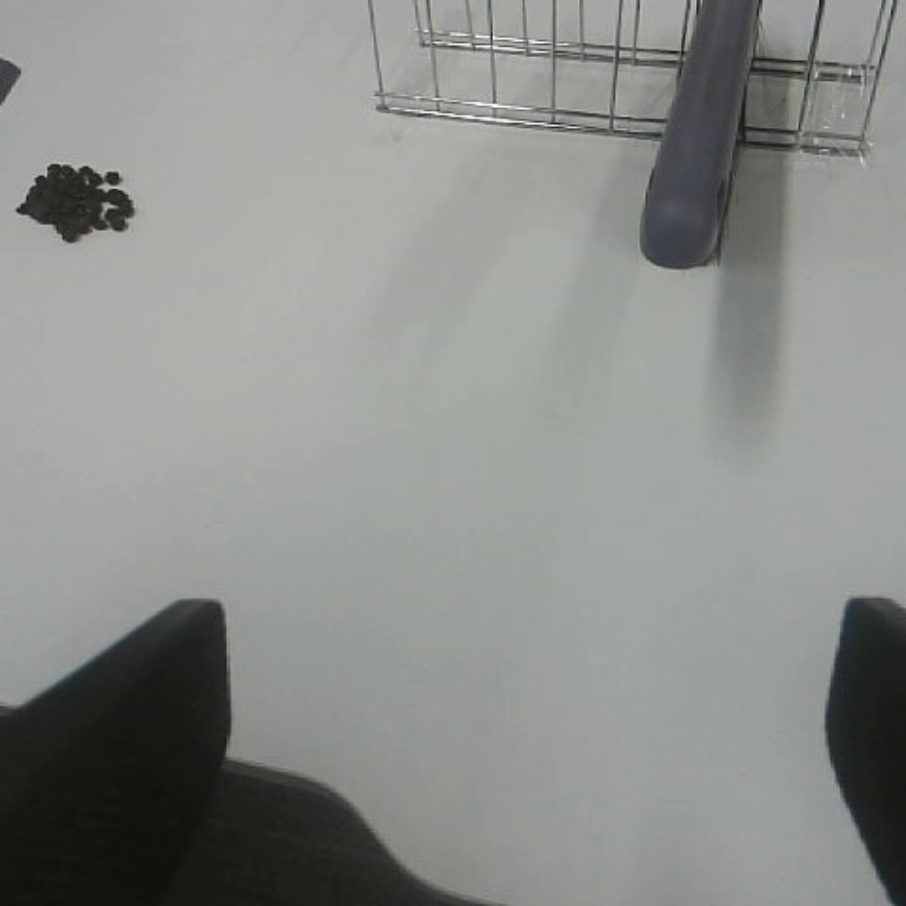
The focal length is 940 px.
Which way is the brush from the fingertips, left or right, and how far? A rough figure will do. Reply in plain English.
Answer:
Roughly 7 cm to the right for the brush.
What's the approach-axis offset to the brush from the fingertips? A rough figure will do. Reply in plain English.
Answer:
26 cm.
